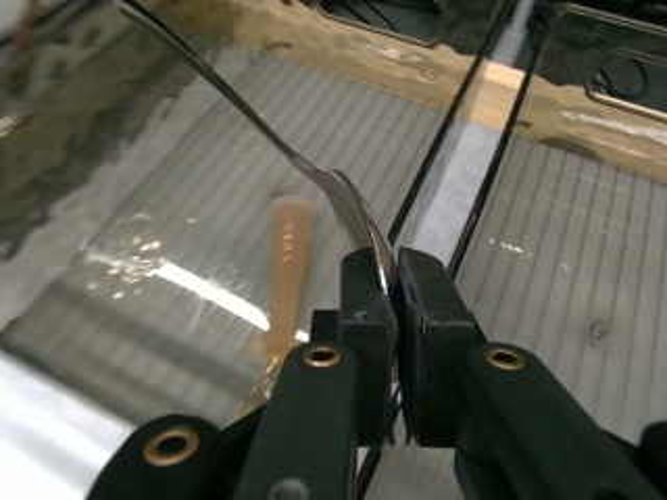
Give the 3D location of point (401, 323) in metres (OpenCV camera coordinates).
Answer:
(0.013, 0.014, 0.087)

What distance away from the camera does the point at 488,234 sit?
23.9 centimetres

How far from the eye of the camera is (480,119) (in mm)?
285

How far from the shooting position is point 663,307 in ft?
0.71

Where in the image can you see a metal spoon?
[317, 178]

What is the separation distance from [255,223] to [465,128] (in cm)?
14.5

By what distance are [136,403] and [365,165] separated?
0.17m

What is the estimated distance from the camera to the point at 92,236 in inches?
9.29

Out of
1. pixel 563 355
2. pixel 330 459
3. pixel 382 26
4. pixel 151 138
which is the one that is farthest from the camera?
pixel 382 26

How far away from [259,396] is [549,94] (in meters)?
0.23

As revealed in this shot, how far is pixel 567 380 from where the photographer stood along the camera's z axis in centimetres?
19.7

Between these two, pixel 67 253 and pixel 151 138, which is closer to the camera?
pixel 67 253

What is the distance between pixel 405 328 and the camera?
84mm

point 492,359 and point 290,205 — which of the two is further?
point 290,205

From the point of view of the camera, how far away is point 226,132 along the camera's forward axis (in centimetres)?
27.8

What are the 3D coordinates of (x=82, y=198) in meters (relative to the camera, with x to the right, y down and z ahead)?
(-0.128, -0.026, 0.232)

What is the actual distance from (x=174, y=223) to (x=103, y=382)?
8.5 centimetres

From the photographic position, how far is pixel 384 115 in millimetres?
289
